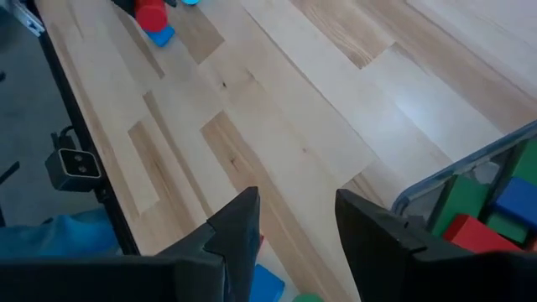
Best lateral move for the gripper to clear the dark blue block @ x=515, y=202: left.
In camera directions, the dark blue block @ x=515, y=202 must be moved to the green block @ x=463, y=197 by 2.2 centimetres to the left, 0.0 centimetres up and 1.9 centimetres forward.
